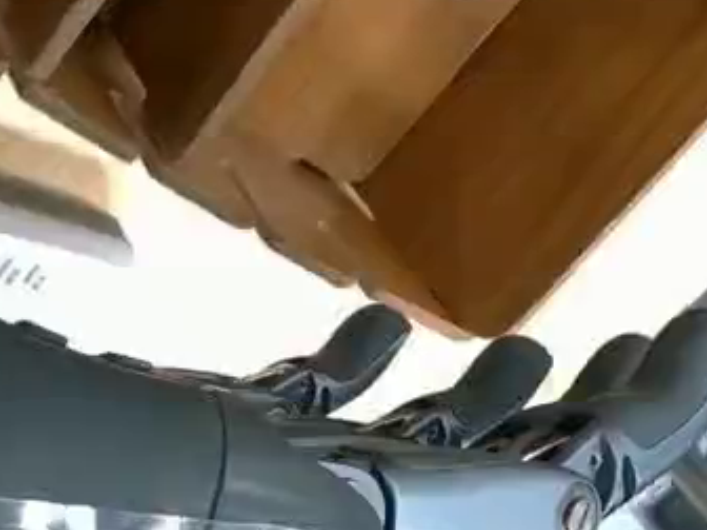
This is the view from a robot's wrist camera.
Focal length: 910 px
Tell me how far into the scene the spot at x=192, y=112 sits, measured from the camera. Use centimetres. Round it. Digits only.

16

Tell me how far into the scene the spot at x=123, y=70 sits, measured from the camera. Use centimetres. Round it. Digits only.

18

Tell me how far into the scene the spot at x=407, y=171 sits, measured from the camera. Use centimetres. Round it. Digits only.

22

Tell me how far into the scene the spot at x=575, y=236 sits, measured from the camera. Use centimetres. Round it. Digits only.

19

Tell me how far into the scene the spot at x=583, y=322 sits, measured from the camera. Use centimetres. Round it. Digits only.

52

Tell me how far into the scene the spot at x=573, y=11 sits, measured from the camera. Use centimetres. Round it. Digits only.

20

